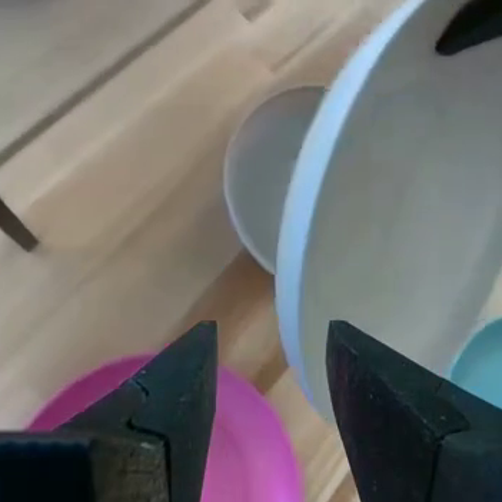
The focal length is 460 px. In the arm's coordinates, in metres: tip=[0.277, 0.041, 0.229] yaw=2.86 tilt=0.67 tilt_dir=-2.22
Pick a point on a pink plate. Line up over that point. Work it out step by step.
Pink plate: at (253, 485)
Spot straight below the gripper: (162, 373)
Gap right in the image ≈ 0.067 m
Gap up in the image ≈ -0.077 m
Image right, in the arm's axes = (cos(yaw), sin(yaw)) = (cos(2.86), sin(2.86)) = (-0.961, 0.278)
Image up, in the arm's axes = (-sin(yaw), cos(yaw)) = (-0.278, -0.961)
Move = gap right * image right + gap up * image up = 0.067 * (-0.961, 0.278) + (-0.077) * (-0.278, -0.961) = (-0.043, 0.093) m
Target = tip + move = (0.277, 0.041) + (-0.043, 0.093) = (0.234, 0.134) m
Distance to move = sqrt((-0.043)^2 + 0.093^2) = 0.102 m
Lined up to begin with (within 0.02 m)? 0.102 >= 0.02, so no
